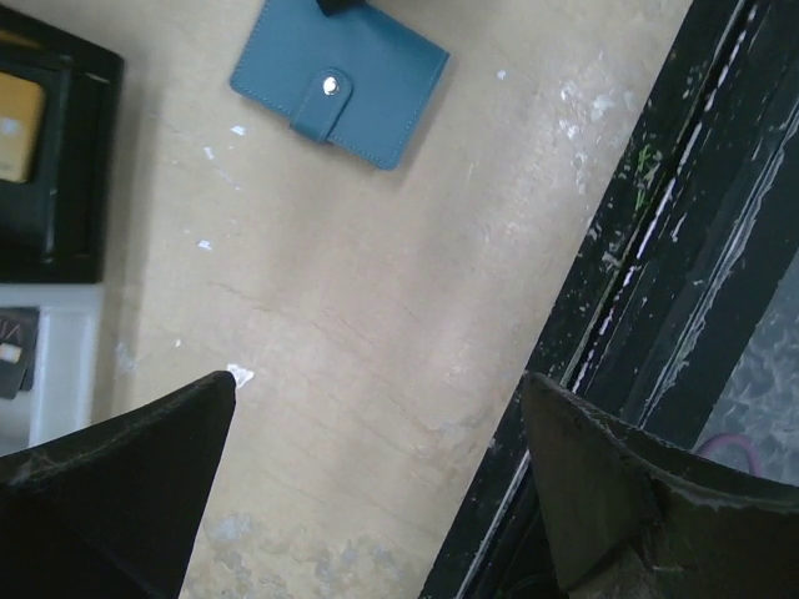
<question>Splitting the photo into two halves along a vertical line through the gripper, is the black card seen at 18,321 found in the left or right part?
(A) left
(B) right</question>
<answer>A</answer>
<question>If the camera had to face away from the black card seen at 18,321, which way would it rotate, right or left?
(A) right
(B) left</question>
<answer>A</answer>
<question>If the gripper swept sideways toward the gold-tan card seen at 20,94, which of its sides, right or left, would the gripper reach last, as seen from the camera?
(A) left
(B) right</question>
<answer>A</answer>
